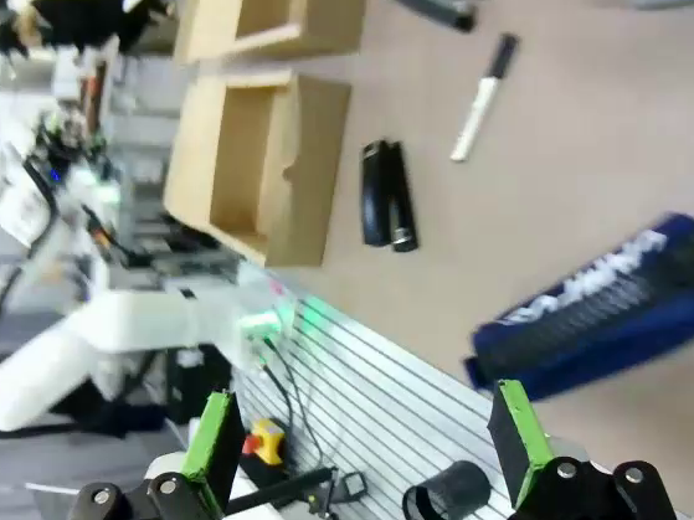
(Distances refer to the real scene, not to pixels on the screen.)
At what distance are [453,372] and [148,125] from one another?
3281 millimetres

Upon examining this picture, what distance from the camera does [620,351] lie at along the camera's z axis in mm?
261

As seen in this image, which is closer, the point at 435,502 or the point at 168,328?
the point at 435,502

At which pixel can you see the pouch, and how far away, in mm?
[600, 304], 243 mm

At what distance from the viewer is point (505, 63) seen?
37.6 cm

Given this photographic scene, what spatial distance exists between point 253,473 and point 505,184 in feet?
2.712

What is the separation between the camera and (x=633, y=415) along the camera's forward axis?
29.8cm

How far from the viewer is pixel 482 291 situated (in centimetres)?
41.3

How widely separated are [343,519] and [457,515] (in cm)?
34.8

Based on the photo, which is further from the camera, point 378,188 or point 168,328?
point 168,328

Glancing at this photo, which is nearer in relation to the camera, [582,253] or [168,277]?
[582,253]

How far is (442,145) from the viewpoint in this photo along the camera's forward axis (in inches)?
17.42

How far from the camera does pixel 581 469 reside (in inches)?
3.50

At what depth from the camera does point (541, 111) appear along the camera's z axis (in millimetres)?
356

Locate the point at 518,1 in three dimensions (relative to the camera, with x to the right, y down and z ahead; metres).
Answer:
(0.161, -0.245, 0.359)

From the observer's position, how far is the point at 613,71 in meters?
0.300

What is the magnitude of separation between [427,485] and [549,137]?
0.442 m

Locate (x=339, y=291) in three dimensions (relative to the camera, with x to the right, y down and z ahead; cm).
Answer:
(-0.9, 3.9, 57.3)
